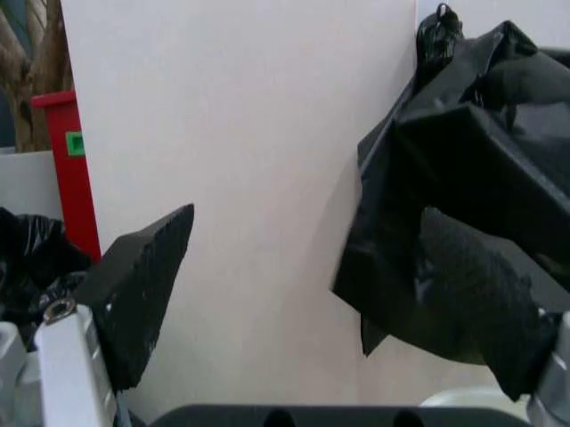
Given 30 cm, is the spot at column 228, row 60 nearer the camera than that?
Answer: no
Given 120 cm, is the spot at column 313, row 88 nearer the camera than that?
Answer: yes
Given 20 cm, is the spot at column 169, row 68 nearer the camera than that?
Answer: no
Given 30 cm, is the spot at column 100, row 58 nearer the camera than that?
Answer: no
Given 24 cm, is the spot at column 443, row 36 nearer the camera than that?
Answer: no
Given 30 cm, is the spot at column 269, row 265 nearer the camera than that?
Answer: no
